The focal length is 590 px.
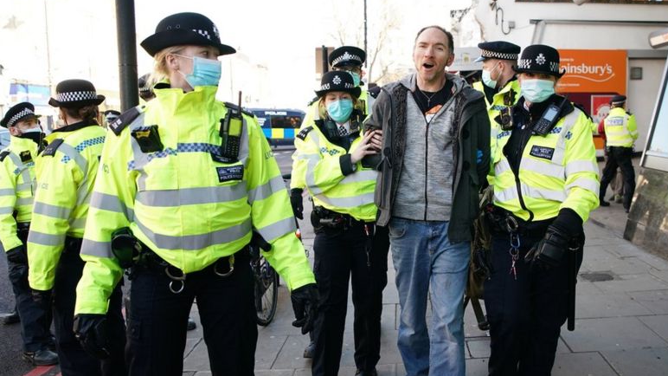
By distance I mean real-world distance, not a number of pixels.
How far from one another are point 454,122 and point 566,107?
0.68 metres

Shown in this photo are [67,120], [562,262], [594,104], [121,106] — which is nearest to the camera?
[562,262]

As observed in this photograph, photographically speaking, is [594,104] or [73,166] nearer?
[73,166]

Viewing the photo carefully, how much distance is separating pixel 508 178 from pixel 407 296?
893 mm

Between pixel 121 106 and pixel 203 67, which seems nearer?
pixel 203 67

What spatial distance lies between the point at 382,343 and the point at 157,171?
278 cm

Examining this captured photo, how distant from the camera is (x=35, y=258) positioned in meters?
3.32

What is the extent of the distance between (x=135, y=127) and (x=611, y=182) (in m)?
10.3

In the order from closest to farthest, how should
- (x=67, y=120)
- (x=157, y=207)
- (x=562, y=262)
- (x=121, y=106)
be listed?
1. (x=157, y=207)
2. (x=562, y=262)
3. (x=67, y=120)
4. (x=121, y=106)

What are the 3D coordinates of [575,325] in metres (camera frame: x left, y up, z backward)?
(-1.96, -1.11, -4.76)

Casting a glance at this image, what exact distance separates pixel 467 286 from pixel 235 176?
2517 mm

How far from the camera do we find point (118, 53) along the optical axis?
471 centimetres

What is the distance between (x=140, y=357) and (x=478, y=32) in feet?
56.5

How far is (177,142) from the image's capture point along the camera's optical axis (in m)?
2.43

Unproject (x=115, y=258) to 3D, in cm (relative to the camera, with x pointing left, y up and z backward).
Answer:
(93, -30, -248)

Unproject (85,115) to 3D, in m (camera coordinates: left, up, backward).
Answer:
(1.65, 0.48, -3.87)

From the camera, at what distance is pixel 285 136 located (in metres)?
35.3

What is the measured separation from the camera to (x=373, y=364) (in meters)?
3.91

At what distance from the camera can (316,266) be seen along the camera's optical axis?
3768mm

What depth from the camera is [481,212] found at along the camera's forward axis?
145 inches

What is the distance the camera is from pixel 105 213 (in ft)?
8.07

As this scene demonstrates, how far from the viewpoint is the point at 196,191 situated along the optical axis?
2.41 meters
